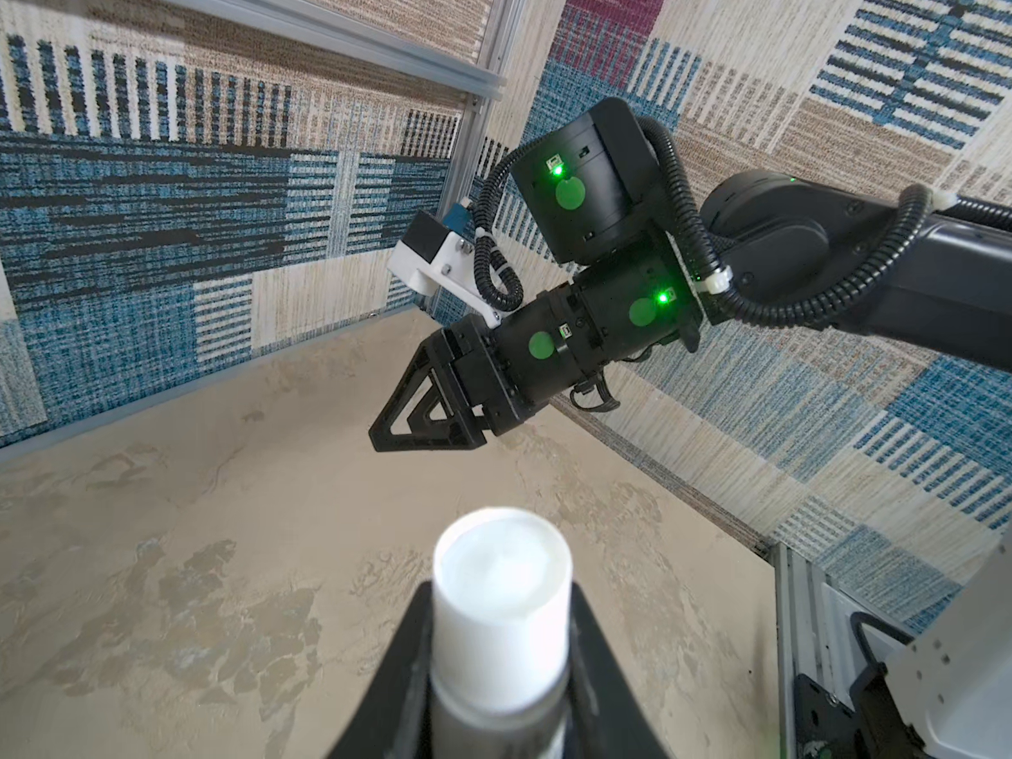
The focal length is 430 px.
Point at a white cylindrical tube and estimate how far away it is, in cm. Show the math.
Location: (501, 588)
Edges: (433, 631), (567, 634)
Apparent size = sqrt((567 - 433)^2 + (634 - 631)^2) = 134 px
Real size ≈ 2.1 cm
Distance from the camera = focal length * real size / apparent size = 430 * 2.1 / 134 = 6.7 cm
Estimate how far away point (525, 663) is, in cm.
6.5
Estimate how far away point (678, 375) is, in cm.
67.9
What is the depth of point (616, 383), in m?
0.739
